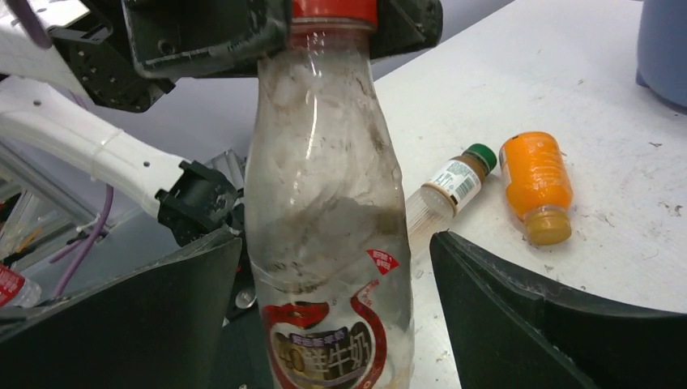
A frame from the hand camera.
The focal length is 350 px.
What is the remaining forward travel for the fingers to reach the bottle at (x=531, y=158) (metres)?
about 0.183 metres
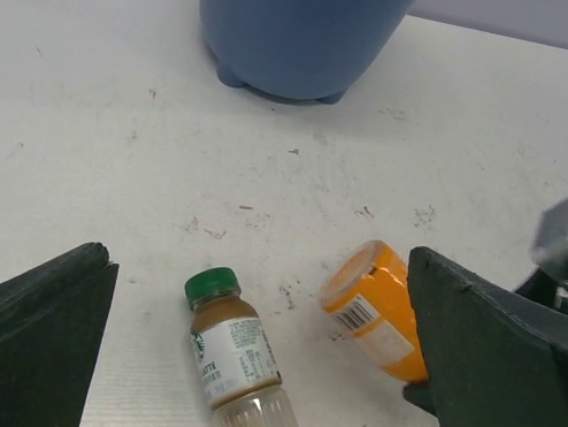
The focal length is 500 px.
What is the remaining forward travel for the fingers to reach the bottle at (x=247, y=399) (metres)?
about 0.021 metres
